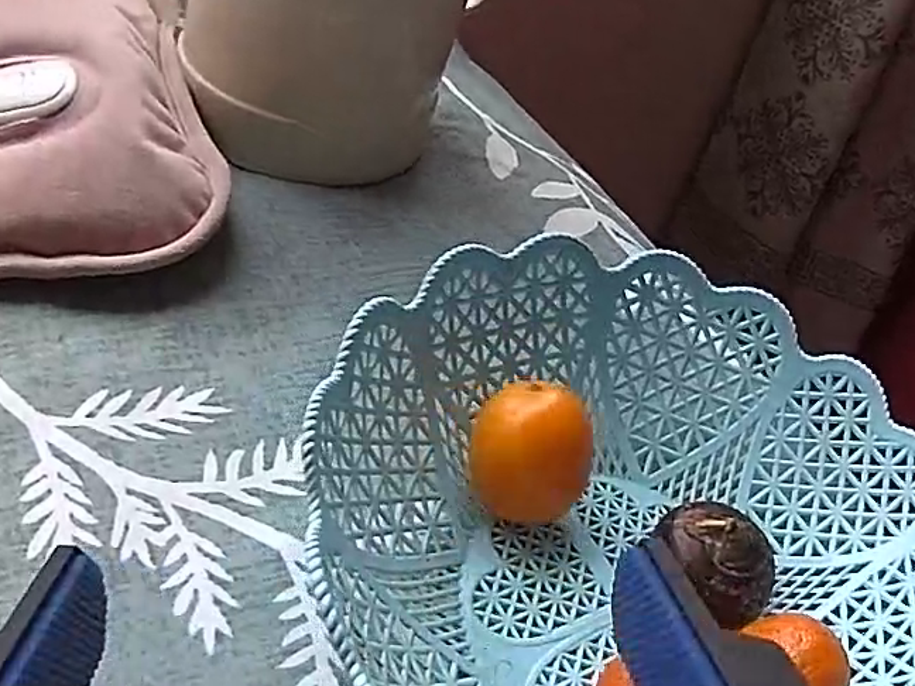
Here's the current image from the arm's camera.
- If the orange seen at (535,431) tows the dark brown fruit seen at (723,552) behind it, which way is the pair heading in the image, left or right?
(A) right
(B) left
- (B)
- Which side of the photo, top or bottom, should a crop start from so that the dark brown fruit seen at (723,552) disappears before the orange seen at (535,431)?
(A) bottom
(B) top
- (A)
- If the goal is to get the dark brown fruit seen at (723,552) nearer the photo's vertical midline, should I tap its right or left side?
(A) right
(B) left
- (A)
- Pushing a blind up over this picture from the bottom, which disappears first: the dark brown fruit seen at (723,552) or the orange seen at (535,431)?
(A) the dark brown fruit
(B) the orange
- (A)
